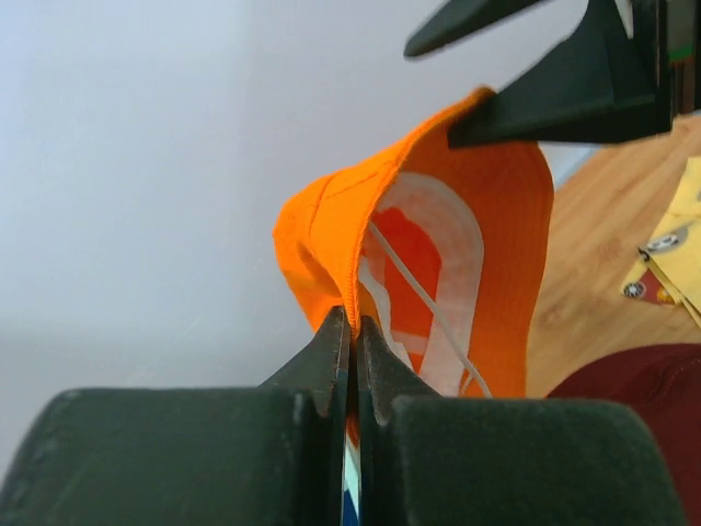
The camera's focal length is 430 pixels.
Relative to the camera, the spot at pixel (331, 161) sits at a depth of 21 inches.
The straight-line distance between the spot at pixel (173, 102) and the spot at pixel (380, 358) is 17 inches.
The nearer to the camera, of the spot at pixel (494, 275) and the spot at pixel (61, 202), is the spot at pixel (494, 275).
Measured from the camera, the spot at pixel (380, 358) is 4 inches away.
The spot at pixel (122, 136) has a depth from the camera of 17 inches.
